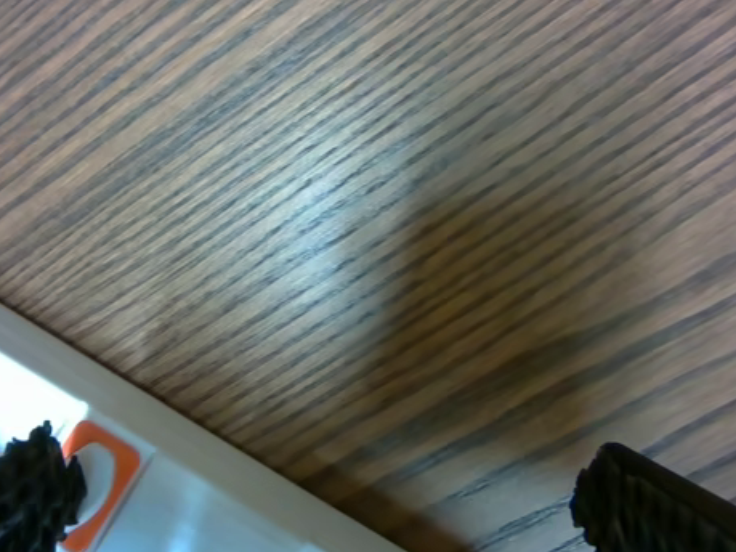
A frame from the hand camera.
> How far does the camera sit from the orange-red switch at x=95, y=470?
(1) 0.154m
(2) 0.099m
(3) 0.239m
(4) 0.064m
(2)
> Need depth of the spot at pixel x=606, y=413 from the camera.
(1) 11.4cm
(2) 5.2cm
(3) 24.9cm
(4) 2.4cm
(1)
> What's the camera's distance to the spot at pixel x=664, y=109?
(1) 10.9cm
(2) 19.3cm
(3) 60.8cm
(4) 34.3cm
(1)
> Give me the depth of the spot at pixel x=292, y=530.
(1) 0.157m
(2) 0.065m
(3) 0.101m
(3)
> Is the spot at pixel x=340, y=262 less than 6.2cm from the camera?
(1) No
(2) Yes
(1)
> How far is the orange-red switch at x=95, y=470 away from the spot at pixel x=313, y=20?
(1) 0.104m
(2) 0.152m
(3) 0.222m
(1)
